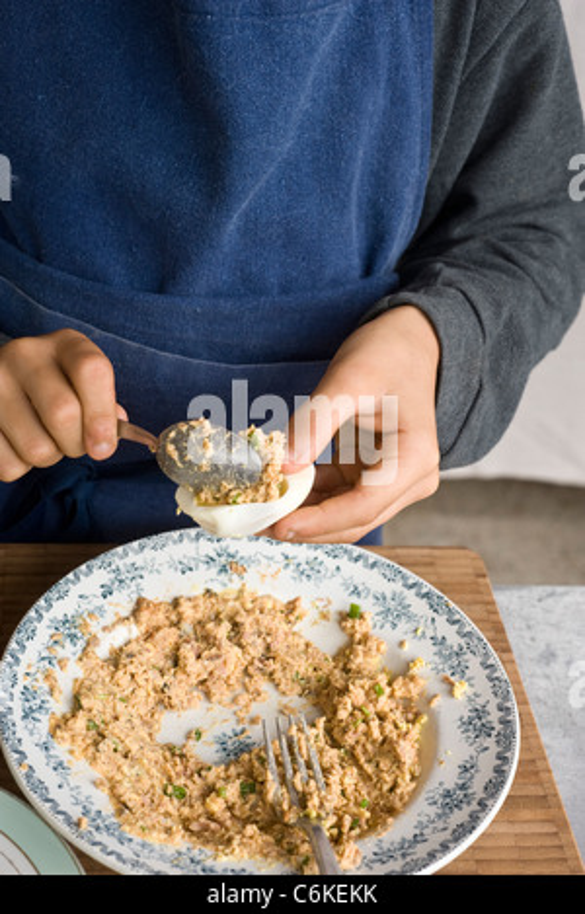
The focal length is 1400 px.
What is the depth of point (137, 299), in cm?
78.5
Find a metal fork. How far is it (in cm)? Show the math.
Location: (289, 772)
Edge pixels: (277, 718), (330, 874)
Size in the image = √((330 − 277)² + (874 − 718)²) = 165 px
Physical size ≈ 7.4 cm
Distance = focal length × physical size / size in the image = 1400 × 7.4 / 165 = 62.8 cm
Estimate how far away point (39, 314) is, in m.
0.792
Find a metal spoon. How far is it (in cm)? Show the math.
Location: (199, 455)
Edge pixels: (117, 433), (260, 470)
Size in the image = √((260 − 117)² + (470 − 433)²) = 148 px
Physical size ≈ 7.3 cm
Distance = focal length × physical size / size in the image = 1400 × 7.3 / 148 = 69.1 cm
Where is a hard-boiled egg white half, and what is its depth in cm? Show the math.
Location: (248, 511)
Edge pixels: (194, 519), (309, 492)
Size in the image = √((309 − 194)² + (519 − 492)²) = 118 px
Physical size ≈ 6.0 cm
Distance = focal length × physical size / size in the image = 1400 × 6.0 / 118 = 71.2 cm
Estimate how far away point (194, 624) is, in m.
0.763
